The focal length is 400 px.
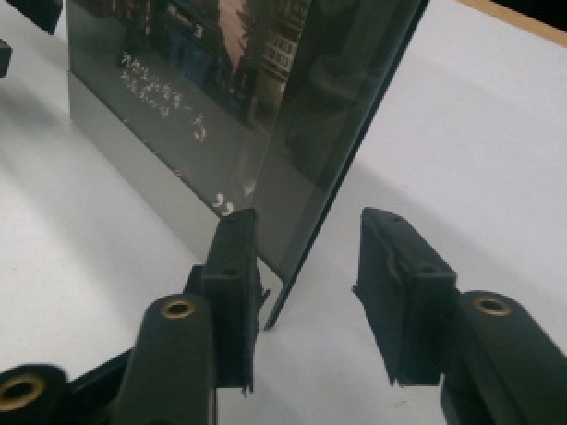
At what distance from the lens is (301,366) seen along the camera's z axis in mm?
144

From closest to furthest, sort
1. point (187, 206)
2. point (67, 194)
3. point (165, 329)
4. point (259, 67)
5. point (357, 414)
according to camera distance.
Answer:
point (165, 329), point (259, 67), point (357, 414), point (187, 206), point (67, 194)

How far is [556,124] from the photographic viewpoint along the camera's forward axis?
0.265 m

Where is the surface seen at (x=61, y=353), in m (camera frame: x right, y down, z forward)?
(-0.077, 0.049, 0.136)

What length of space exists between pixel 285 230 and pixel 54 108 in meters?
0.179

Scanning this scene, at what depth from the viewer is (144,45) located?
0.476ft

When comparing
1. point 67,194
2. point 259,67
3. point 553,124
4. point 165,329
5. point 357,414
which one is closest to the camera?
point 165,329

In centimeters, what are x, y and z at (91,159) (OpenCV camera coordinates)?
(-9.5, -2.6, 19.5)

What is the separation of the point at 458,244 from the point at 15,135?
0.224 m

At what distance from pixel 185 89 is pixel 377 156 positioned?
4.76 inches

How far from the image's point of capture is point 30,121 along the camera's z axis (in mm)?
207

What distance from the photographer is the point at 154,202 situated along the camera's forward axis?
0.178 meters

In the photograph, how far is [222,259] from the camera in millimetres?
77

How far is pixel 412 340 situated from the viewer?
0.075 metres

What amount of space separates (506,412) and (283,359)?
101 millimetres

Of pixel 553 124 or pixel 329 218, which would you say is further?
pixel 553 124

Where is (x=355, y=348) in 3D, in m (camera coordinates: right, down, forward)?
(0.027, 0.051, 0.151)

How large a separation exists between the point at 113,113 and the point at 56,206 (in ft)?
0.158

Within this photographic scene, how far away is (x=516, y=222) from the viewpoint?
204 mm

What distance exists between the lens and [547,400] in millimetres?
51

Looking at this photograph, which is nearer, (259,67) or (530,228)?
(259,67)

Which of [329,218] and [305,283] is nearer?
[305,283]

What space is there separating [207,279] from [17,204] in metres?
0.146
